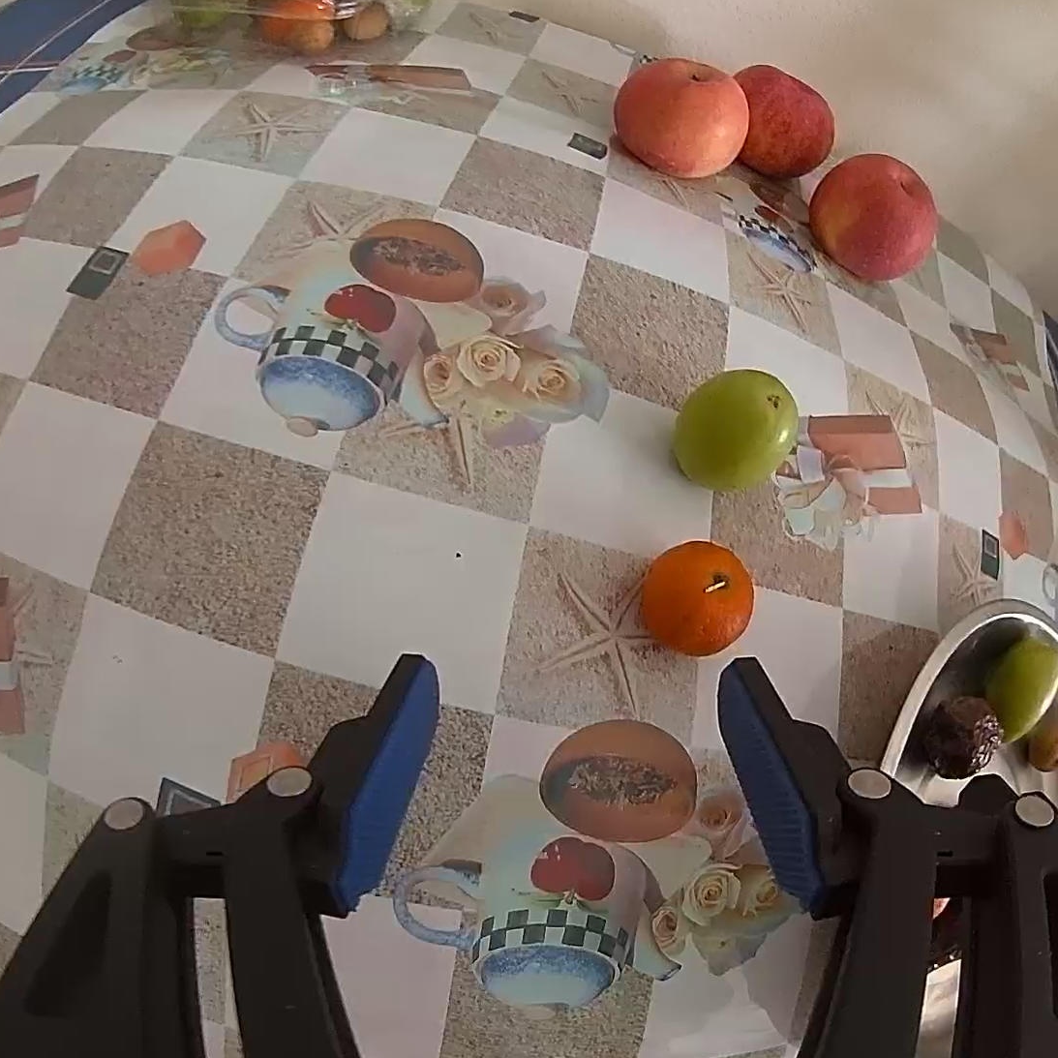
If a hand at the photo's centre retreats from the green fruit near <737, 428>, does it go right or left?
Left
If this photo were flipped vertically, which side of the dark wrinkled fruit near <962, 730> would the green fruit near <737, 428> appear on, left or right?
Left
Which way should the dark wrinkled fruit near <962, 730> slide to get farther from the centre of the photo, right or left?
Right
